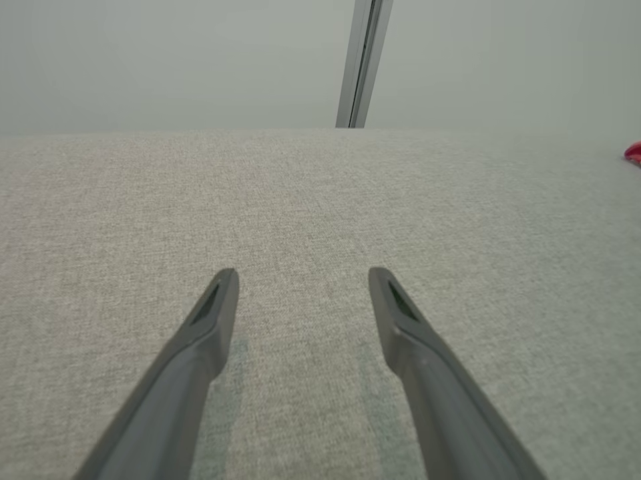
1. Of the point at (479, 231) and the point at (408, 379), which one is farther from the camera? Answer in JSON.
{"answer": "point at (479, 231)"}
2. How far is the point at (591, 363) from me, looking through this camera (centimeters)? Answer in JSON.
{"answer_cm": 13.9}
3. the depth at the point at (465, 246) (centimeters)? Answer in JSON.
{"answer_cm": 18.7}
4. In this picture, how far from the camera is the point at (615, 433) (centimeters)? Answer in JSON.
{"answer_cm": 11.9}
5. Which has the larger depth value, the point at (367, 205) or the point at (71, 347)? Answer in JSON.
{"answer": "point at (367, 205)"}
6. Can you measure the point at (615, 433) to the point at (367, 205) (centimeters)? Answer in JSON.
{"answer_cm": 15.2}
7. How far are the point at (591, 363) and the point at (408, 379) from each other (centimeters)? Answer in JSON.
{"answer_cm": 11.5}
